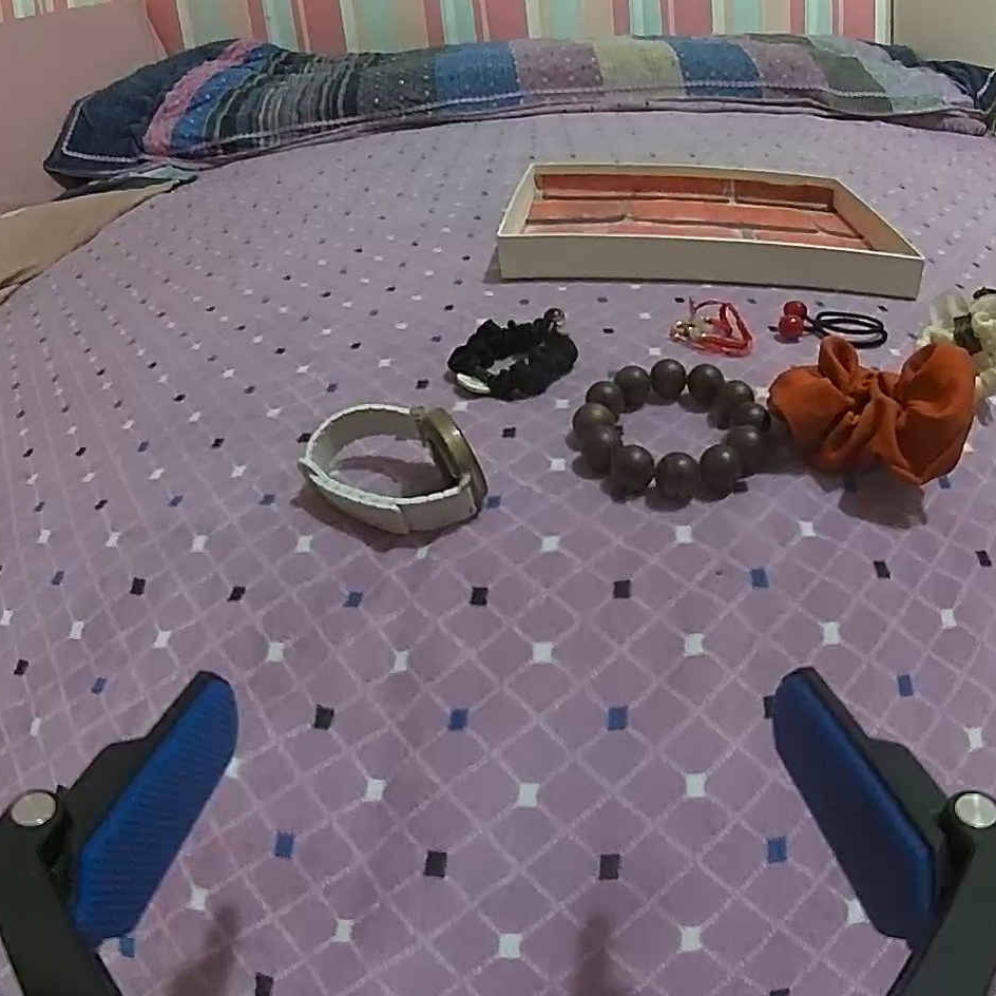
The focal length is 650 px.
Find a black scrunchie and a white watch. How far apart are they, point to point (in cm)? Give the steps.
Black scrunchie: pixel (542, 352), depth ≈ 35.3 cm
White watch: pixel (460, 500), depth ≈ 26.6 cm
Offset across the image ≈ 8.8 cm
Depth offset = 35.3 − 26.6 = 8.7 cm
Distance = √(offset across the image² + depth offset²) = √(8.8² + 8.7²) = 12.4 cm
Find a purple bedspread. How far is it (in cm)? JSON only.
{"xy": [508, 872], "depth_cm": 17.2}
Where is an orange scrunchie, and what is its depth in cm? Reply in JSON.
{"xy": [847, 415], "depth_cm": 25.3}
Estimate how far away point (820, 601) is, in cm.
22.4
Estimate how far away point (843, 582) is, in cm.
22.7
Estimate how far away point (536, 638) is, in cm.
23.0
